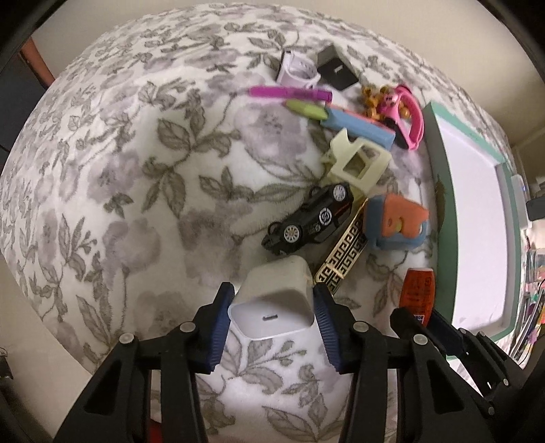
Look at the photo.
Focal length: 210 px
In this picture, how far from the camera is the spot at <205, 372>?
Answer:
Approx. 6.5 centimeters
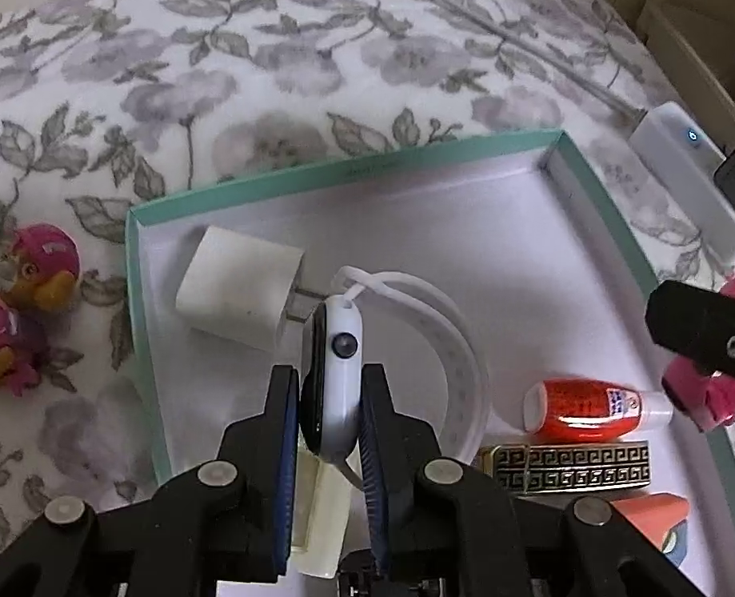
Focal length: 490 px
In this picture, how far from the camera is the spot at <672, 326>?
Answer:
Approx. 11.4 centimeters
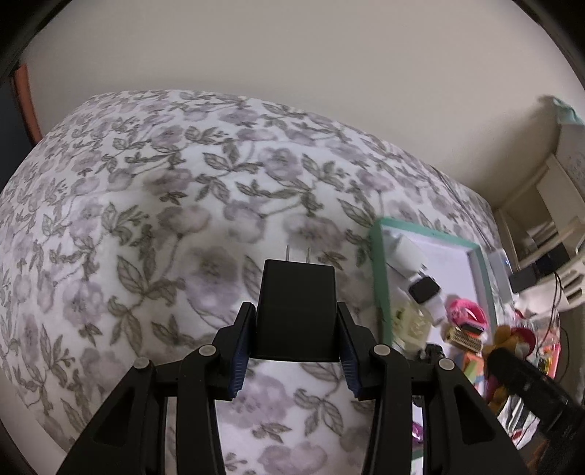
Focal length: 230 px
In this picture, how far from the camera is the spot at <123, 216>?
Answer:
Approx. 22.4 centimeters
